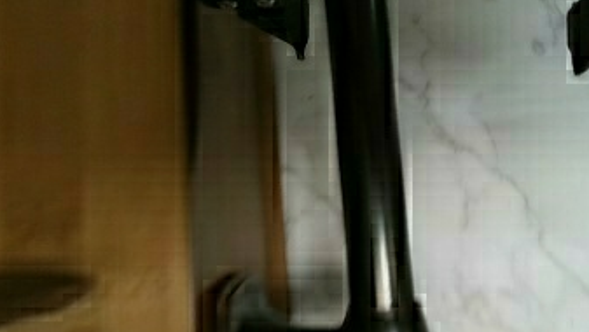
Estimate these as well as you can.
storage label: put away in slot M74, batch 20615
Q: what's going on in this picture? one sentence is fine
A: it's a blurry close view of a dark glossy bar between a wood-coloured panel and a white, grey-veined surface, with dark gripper tips poking in at the top.
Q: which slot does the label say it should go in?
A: slot M74
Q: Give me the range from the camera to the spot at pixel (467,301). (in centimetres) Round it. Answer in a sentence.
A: Measured from the camera, the spot at pixel (467,301) is 24cm away.
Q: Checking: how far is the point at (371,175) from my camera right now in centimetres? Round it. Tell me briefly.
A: The depth of the point at (371,175) is 17cm.
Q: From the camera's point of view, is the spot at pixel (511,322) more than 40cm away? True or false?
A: false
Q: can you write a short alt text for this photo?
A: a blurry close-up of a shiny black bar in front of a pale marbled surface, with a brown panel on the left.
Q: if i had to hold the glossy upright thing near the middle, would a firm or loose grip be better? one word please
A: firm
